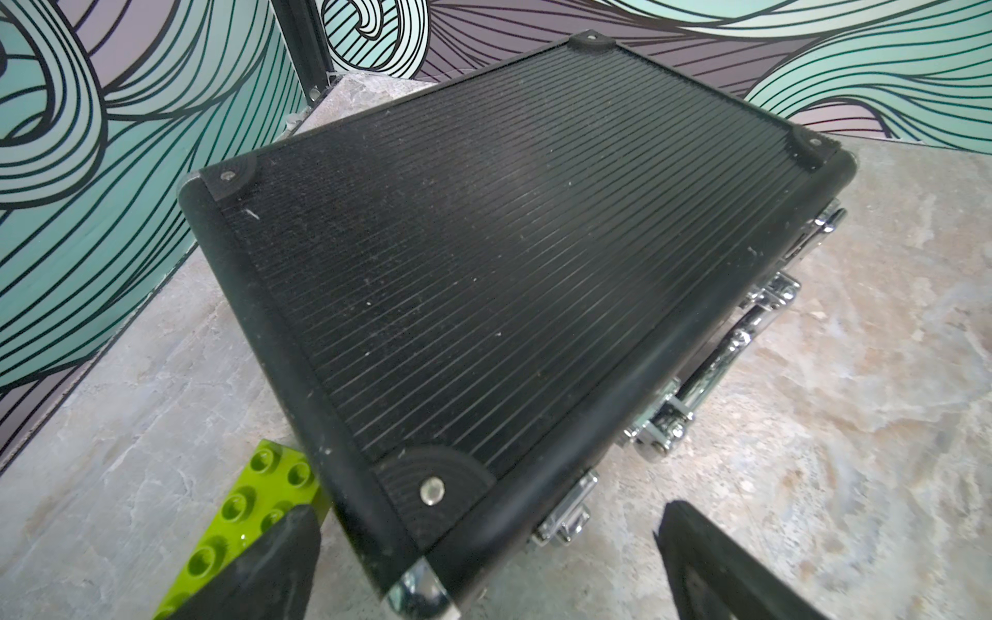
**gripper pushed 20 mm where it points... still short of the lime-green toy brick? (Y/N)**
Y

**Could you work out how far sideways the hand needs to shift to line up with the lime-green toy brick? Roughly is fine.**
Left: 83 mm

